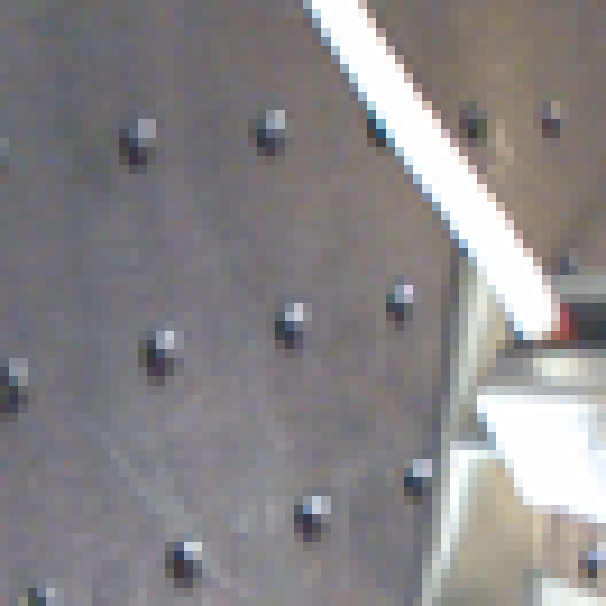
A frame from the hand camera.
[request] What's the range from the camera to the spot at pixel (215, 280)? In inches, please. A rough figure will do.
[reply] 6 in.
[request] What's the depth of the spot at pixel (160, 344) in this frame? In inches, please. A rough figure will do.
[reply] 6 in.
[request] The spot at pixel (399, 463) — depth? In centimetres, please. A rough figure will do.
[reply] 17 cm.
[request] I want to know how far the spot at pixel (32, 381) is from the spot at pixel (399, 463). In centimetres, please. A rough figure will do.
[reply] 7 cm.
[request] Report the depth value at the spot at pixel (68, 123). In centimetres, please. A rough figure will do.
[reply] 14 cm.
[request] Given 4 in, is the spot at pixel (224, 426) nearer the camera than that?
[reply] No.
